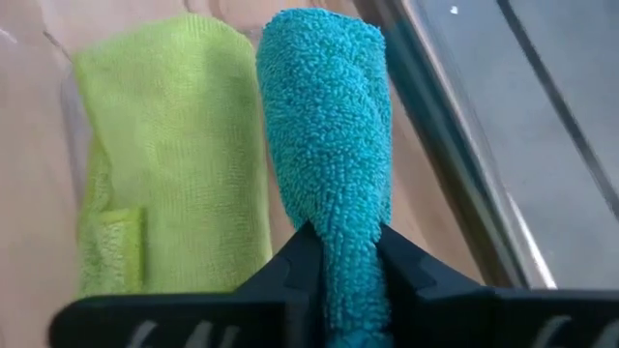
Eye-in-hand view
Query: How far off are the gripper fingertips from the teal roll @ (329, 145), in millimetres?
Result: 35
